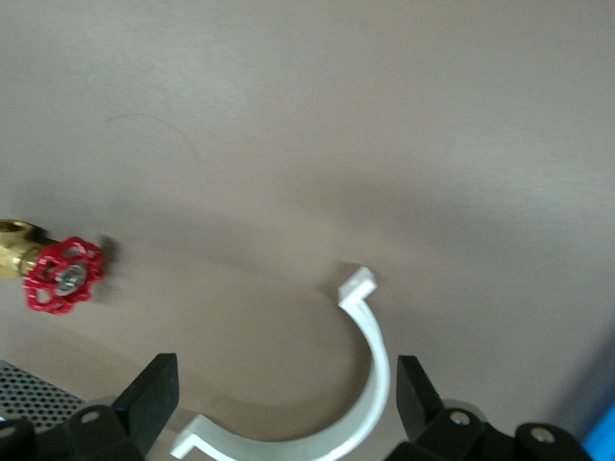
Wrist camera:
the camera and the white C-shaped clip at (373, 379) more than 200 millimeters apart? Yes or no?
yes
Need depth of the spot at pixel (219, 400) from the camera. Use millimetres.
290 millimeters
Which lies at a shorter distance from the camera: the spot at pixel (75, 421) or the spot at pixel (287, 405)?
the spot at pixel (75, 421)
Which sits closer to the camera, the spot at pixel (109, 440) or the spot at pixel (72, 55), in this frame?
the spot at pixel (109, 440)
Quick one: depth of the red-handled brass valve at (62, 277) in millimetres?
226 millimeters
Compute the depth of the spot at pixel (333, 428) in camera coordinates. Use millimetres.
288 millimeters
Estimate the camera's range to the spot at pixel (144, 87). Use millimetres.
233 millimeters
